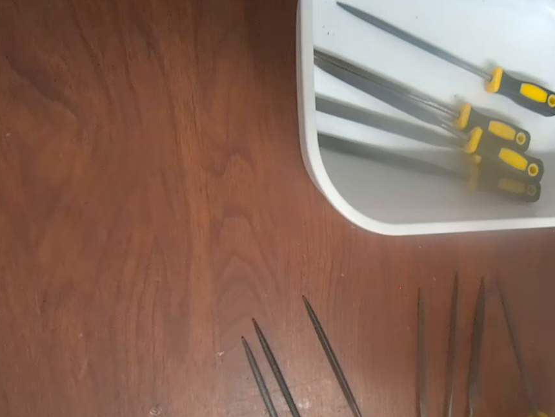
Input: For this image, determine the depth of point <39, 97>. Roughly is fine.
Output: 26 cm.
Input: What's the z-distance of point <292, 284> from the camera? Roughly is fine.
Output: 28 cm.
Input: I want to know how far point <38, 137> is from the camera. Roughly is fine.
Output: 26 cm.
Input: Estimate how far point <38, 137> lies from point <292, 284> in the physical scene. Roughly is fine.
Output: 15 cm.
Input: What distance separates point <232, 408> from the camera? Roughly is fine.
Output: 28 cm.
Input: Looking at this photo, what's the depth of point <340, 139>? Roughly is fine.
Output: 28 cm.
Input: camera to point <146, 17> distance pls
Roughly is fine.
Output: 26 cm.
